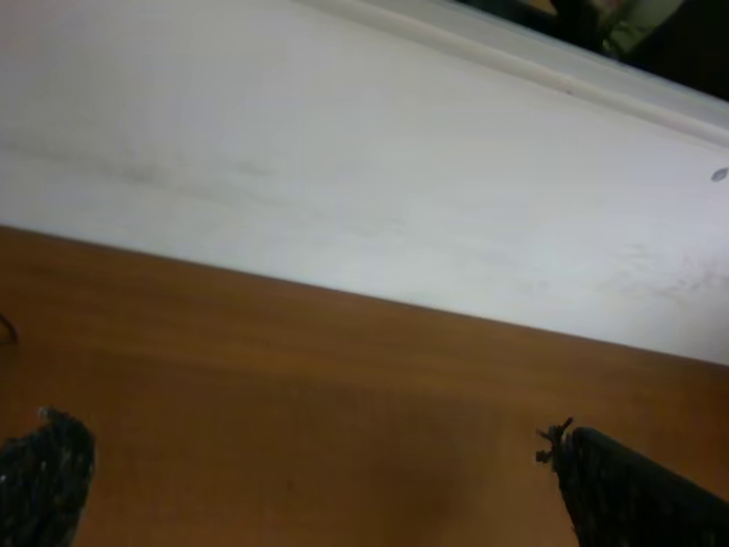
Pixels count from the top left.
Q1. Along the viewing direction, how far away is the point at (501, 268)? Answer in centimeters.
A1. 71.1 cm

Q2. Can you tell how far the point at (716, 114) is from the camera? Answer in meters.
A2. 0.565 m

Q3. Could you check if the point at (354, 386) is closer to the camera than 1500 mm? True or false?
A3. True

